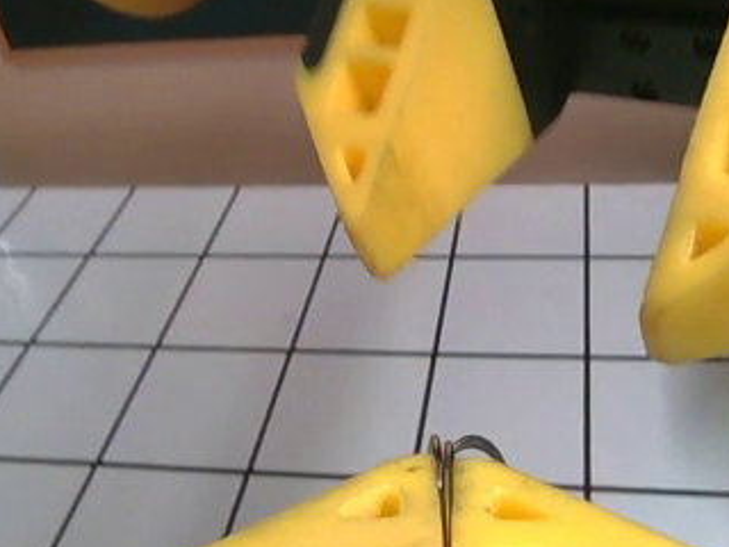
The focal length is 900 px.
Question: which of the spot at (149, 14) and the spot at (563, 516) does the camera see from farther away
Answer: The spot at (149, 14).

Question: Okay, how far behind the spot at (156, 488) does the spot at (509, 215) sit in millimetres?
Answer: 146 millimetres.

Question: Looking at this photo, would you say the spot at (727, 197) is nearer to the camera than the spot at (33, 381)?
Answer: Yes.

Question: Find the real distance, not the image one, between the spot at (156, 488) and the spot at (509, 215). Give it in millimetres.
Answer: 329 millimetres.

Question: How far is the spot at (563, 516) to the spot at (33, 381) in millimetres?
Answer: 626 millimetres.

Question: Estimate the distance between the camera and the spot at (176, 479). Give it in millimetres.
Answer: 566 millimetres.

